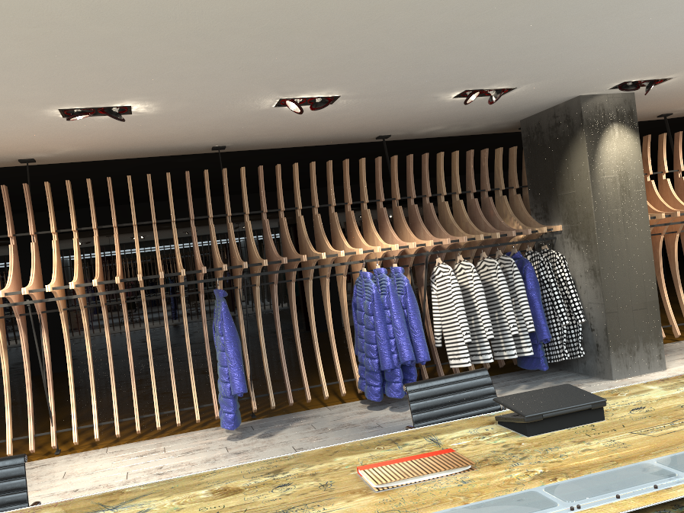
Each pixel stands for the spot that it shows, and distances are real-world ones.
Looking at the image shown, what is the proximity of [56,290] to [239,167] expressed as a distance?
4039mm

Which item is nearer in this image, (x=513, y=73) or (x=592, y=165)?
(x=513, y=73)

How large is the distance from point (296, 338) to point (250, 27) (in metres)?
4.00

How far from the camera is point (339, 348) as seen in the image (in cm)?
1102

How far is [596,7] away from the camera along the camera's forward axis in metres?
3.89

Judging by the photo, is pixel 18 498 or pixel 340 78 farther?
pixel 340 78

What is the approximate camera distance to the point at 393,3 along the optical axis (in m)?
3.47

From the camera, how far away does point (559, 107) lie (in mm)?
6818

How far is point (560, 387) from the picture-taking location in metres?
2.85

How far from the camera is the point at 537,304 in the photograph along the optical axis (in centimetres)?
664

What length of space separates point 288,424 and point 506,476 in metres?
4.37

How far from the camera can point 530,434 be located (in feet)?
8.45

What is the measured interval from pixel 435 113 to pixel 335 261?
6.18 feet

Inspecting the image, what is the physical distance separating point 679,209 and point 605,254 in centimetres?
206

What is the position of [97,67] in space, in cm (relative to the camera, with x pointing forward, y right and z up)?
(398, -143, 111)

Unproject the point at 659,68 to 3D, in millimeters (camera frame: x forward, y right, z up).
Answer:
(5686, 2695, 1600)

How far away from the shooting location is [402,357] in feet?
20.2

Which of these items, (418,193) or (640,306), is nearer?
(640,306)

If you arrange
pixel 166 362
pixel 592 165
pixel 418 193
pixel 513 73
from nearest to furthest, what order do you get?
pixel 513 73, pixel 592 165, pixel 166 362, pixel 418 193

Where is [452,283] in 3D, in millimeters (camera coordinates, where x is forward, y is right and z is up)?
(6429, 1055, -254)

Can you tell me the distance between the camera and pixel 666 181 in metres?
8.08

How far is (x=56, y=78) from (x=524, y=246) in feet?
17.5

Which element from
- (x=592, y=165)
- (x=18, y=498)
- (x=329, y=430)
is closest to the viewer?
(x=18, y=498)
